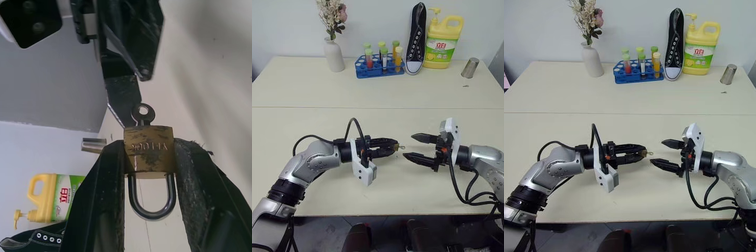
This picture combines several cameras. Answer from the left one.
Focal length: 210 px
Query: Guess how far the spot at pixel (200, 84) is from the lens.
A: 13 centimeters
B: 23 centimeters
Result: B
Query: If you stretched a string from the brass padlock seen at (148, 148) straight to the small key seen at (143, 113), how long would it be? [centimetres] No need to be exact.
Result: 3 centimeters.
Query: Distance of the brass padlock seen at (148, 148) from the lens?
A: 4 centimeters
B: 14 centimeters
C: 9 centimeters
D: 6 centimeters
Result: C
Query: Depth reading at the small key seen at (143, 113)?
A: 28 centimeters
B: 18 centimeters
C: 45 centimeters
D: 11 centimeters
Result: D
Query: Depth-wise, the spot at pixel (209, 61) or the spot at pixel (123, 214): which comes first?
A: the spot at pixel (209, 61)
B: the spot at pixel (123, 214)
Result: B
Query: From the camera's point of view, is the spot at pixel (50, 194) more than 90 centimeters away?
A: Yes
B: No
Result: B
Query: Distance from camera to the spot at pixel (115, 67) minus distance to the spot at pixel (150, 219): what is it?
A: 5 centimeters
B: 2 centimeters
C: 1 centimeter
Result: A
